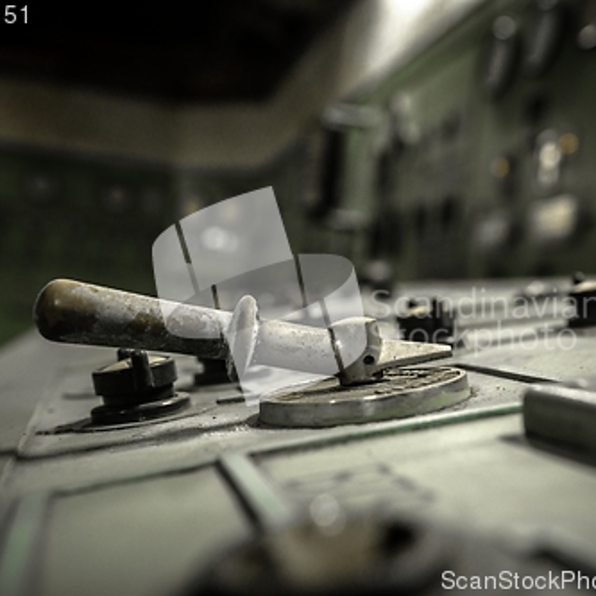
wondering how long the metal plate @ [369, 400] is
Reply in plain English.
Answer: The actual length of the metal plate @ [369, 400] is close to 3.7 inches.
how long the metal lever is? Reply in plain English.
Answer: Lengthwise, the metal lever comes in at around 7.7 inches.
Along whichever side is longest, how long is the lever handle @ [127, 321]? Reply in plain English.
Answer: The longest side of the lever handle @ [127, 321] is approximately 3.3 inches.
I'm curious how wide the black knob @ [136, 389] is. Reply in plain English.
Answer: Edge to edge, the black knob @ [136, 389] spans 1.7 inches.
